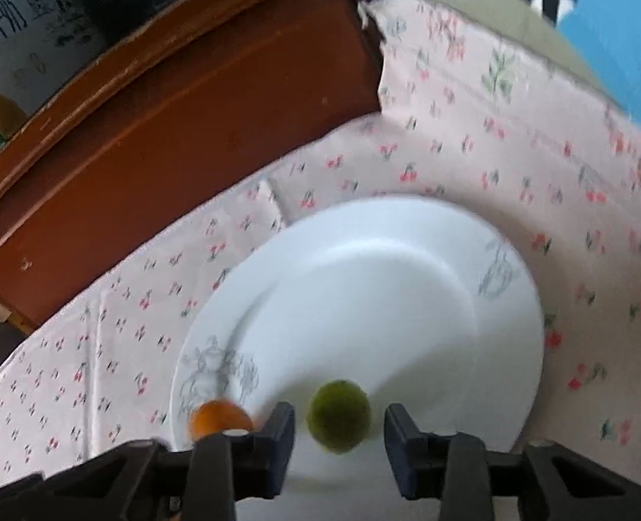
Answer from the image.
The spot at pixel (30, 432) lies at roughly 317 mm from the camera.
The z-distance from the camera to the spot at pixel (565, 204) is 202 mm.
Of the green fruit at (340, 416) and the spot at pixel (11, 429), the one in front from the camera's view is the green fruit at (340, 416).
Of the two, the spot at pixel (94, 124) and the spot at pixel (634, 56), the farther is the spot at pixel (94, 124).
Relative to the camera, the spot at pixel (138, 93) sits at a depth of 308 mm.
